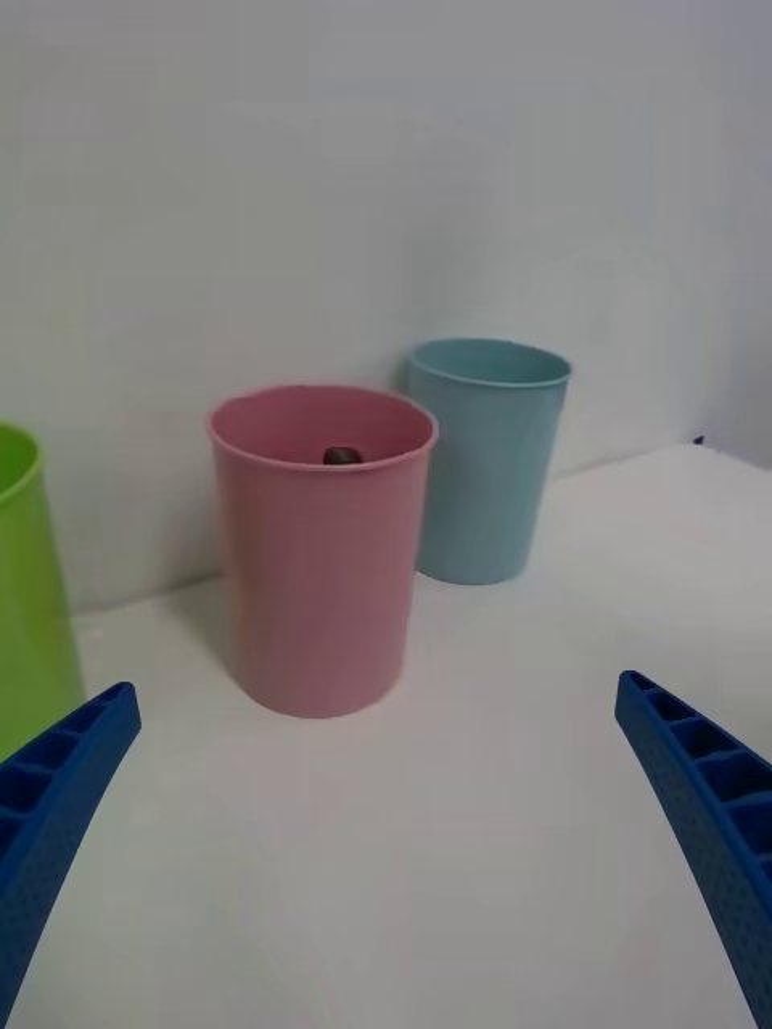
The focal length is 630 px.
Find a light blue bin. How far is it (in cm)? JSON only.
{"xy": [497, 420], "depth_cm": 57.8}
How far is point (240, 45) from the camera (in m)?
0.460
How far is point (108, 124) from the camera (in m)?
0.438
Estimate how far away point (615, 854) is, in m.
0.411
